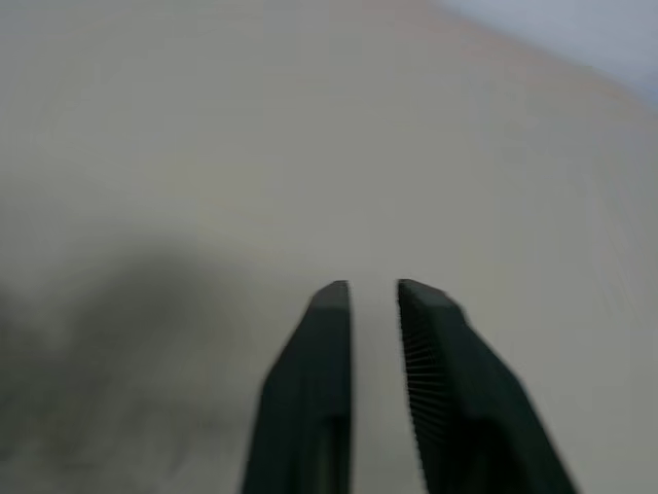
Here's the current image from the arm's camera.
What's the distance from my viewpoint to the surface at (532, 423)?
62 mm.
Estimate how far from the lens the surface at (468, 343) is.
70 mm.
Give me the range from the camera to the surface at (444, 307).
79 mm.
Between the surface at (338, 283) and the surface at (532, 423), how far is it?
46 mm.
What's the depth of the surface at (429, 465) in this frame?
70 mm.
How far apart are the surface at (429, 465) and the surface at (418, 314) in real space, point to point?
26 mm.
